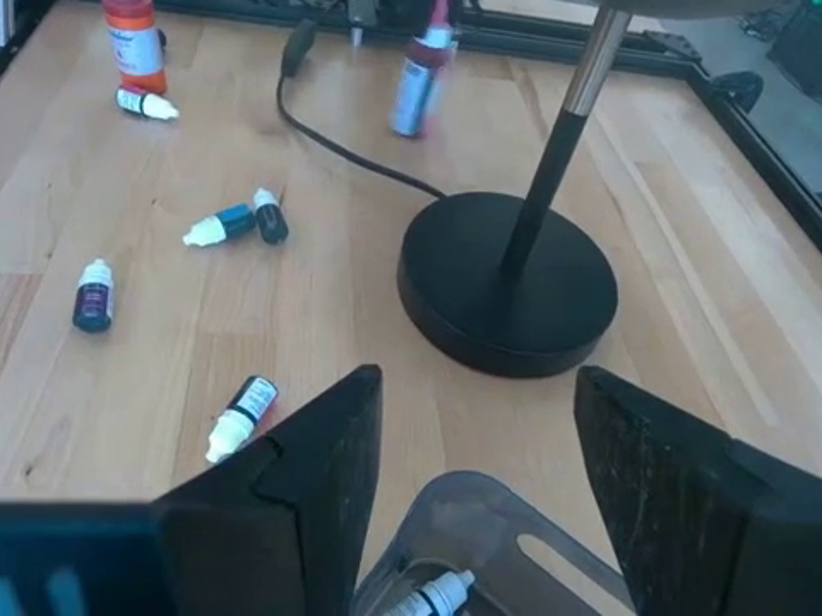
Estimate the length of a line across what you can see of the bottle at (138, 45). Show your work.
Physical size ≈ 3.3 cm
Endpoints: (115, 50), (159, 41)
Size in pixels = √((159 − 115)² + (50 − 41)²) = 45 px
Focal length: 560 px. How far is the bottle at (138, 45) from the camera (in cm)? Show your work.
Depth = focal length × physical size / size in pixels = 560 × 3.3 / 45 = 41.1 cm
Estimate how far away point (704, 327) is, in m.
0.409
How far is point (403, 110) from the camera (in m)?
0.479
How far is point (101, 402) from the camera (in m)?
0.289
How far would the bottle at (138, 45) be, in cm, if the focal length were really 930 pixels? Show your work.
Depth = focal length × physical size / size in pixels = 930 × 3.3 / 45 = 68.2 cm
